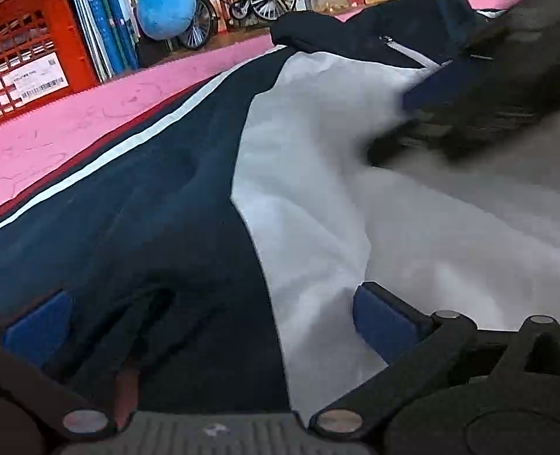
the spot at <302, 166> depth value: 0.195 m.
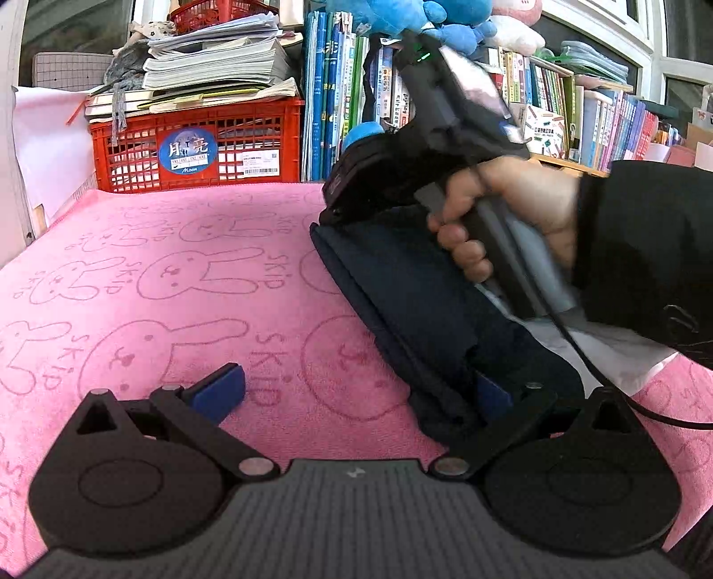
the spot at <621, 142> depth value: 0.557 m.
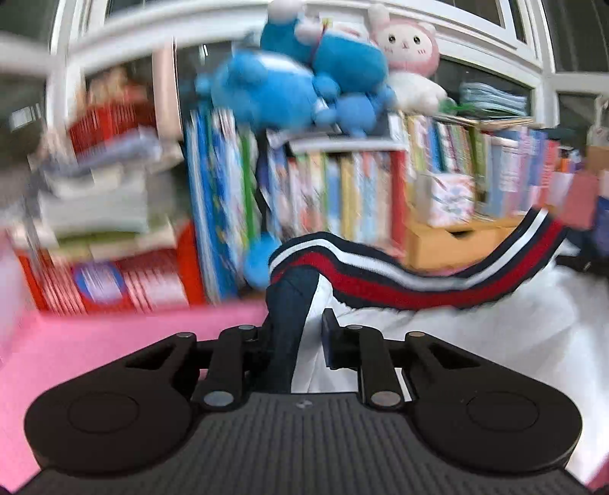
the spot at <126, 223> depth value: 0.301 m.
